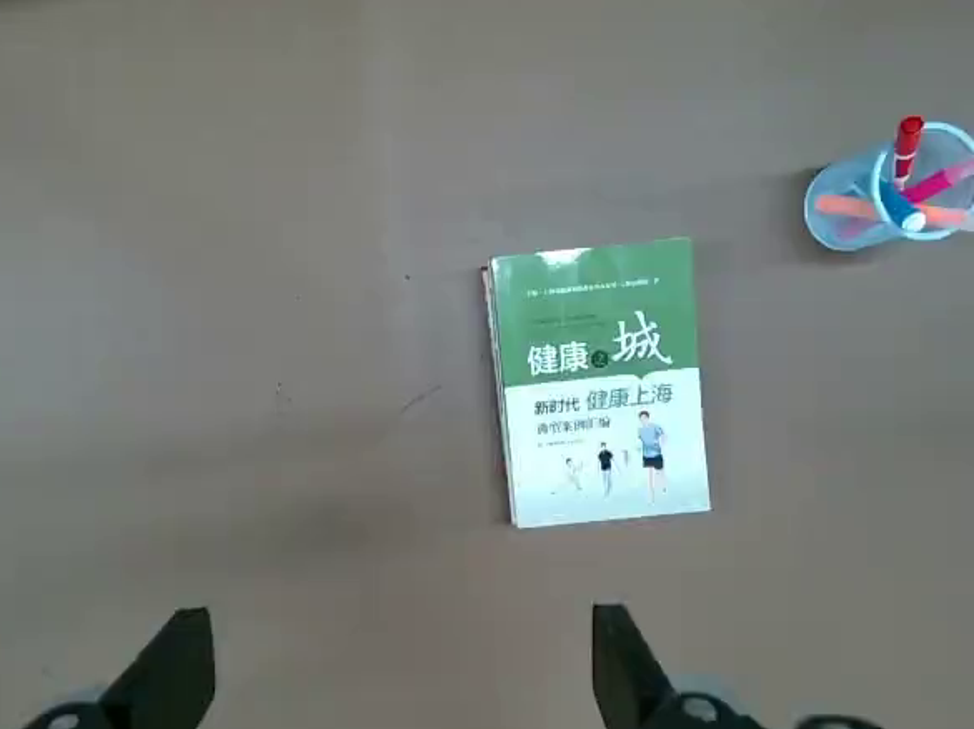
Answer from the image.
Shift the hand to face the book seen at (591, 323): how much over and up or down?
Right: 13.5 cm and up: 6.0 cm
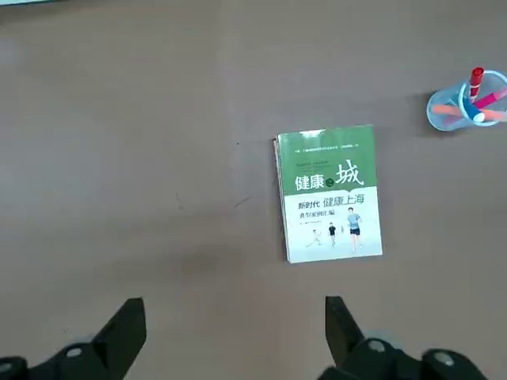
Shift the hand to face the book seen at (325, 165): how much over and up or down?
Right: 13.5 cm and up: 5.4 cm
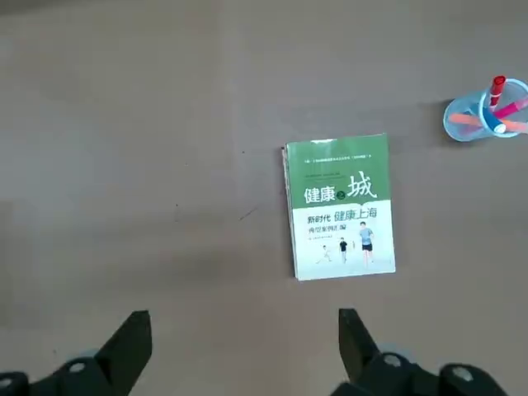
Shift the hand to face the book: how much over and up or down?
Right: 13.2 cm and up: 3.6 cm
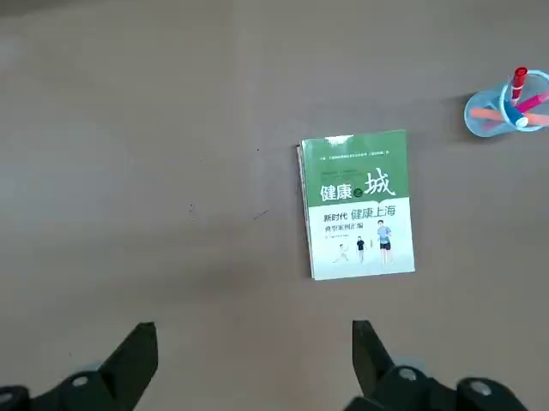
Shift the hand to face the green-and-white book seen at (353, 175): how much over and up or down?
Right: 13.7 cm and up: 6.1 cm
